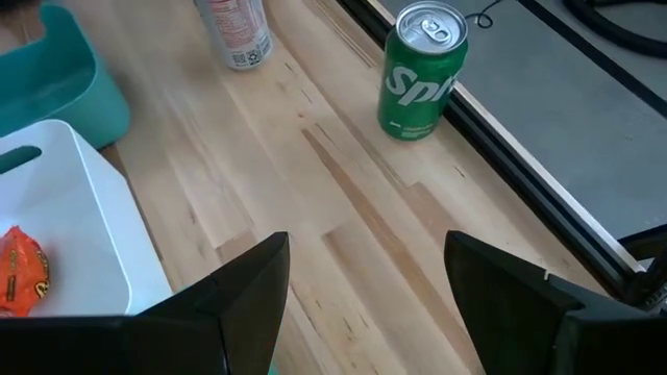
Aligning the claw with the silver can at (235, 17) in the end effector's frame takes 115 mm to the left and 97 mm up.
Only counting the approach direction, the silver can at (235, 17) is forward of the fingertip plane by 272 mm.
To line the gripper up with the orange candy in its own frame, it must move 103 mm down.
